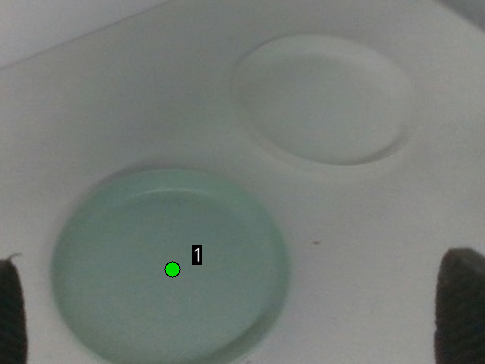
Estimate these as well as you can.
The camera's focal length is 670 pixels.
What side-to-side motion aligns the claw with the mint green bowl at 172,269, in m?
Left by 0.032 m
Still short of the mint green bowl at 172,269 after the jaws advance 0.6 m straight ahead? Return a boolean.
False
